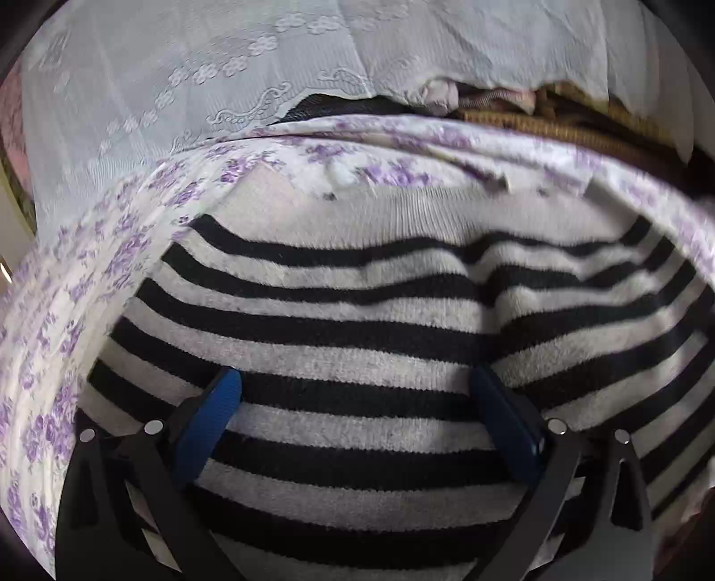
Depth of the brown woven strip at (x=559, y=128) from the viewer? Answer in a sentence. The camera sees the brown woven strip at (x=559, y=128) at a depth of 0.327 meters.
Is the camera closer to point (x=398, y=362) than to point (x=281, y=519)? no
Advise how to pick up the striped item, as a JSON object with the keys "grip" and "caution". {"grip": "pinch a fold of the fabric gently between the fingers", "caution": "lift slowly so the knit does not snag or stretch"}
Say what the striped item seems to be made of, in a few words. Soft knitted fabric
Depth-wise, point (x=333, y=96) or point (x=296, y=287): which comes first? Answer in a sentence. In the comparison between point (x=333, y=96) and point (x=296, y=287), the closer to the camera is point (x=296, y=287).
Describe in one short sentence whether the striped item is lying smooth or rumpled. It is spread out but somewhat rumpled, with folds toward the right side.
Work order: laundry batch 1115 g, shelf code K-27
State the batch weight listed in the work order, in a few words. 1115 g
